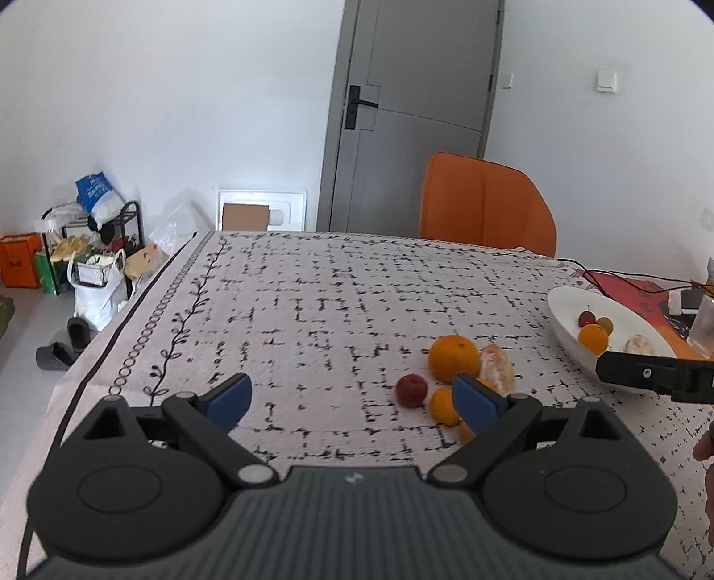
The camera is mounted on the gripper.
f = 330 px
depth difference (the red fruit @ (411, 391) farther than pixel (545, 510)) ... 0.183 metres
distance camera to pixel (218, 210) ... 1.563 metres
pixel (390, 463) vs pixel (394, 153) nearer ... pixel (390, 463)
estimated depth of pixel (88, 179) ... 1.194 metres
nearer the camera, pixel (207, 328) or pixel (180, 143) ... pixel (207, 328)
